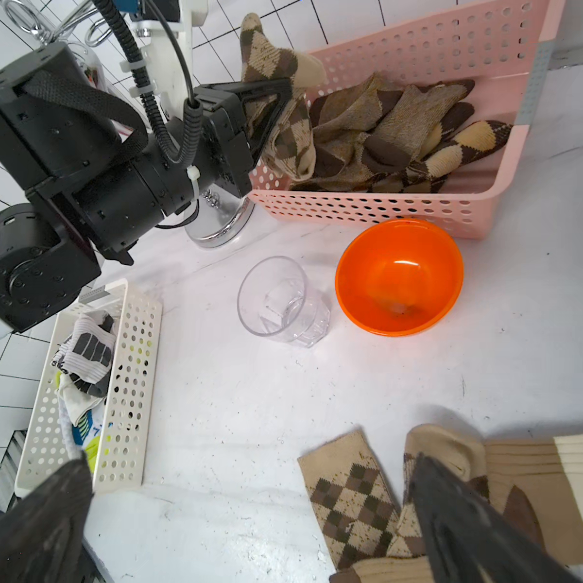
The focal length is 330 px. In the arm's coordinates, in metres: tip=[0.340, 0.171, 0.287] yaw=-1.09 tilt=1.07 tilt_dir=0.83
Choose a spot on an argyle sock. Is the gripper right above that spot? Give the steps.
Argyle sock: at (345, 494)
Spot straight below the gripper: (406, 484)
Offset right in the image ≈ -0.057 m
Offset up in the image ≈ -0.008 m
Image right, in the arm's axes = (cos(yaw), sin(yaw)) = (cos(-1.09), sin(-1.09)) = (0.462, -0.887)
Image up, in the arm's axes = (-sin(yaw), cos(yaw)) = (0.887, 0.462)
Move = offset right * image right + offset up * image up = -0.057 * (0.462, -0.887) + (-0.008) * (0.887, 0.462) = (-0.033, 0.047) m
Goal = tip + move = (0.340, 0.171) + (-0.033, 0.047) = (0.307, 0.218) m
Length of the move = sqrt((-0.033)^2 + 0.047^2) = 0.057 m
Lined up (within 0.02 m)? 0.057 >= 0.02, so no
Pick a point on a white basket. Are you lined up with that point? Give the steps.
White basket: at (131, 385)
Spot straight below the gripper: (406, 484)
Offset right in the image ≈ -0.346 m
Offset up in the image ≈ 0.119 m
Image right, in the arm's axes = (cos(yaw), sin(yaw)) = (cos(-1.09), sin(-1.09)) = (0.462, -0.887)
Image up, in the arm's axes = (-sin(yaw), cos(yaw)) = (0.887, 0.462)
Move = offset right * image right + offset up * image up = -0.346 * (0.462, -0.887) + 0.119 * (0.887, 0.462) = (-0.054, 0.362) m
Goal = tip + move = (0.340, 0.171) + (-0.054, 0.362) = (0.286, 0.533) m
Length of the move = sqrt((-0.054)^2 + 0.362^2) = 0.366 m
Lined up (within 0.02 m)? 0.366 >= 0.02, so no
